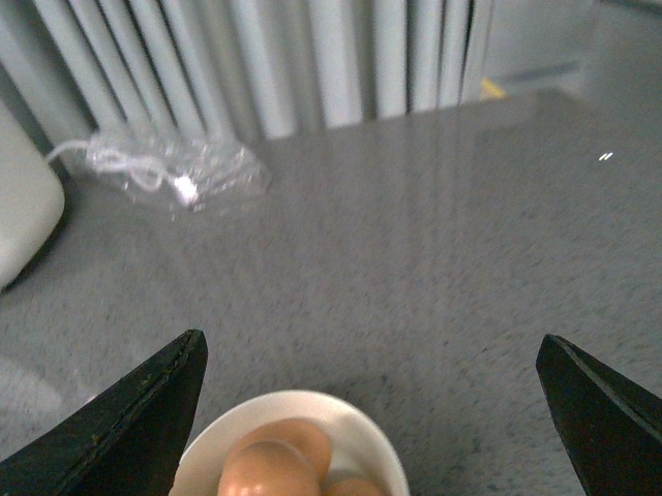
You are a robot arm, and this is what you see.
Tell me whether the jaws would still fall short of the white bowl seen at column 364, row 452 once pushed 3.9 cm along their axis. Return a boolean. -> True
If I wanted my jaws lined up with the white bowl, how far would I slide sideways, in centimeters? A rough figure will do. Use signs: + is right. -> 1
Figure out if the end effector must move up or down in its own image frame to point at the white bowl. -> down
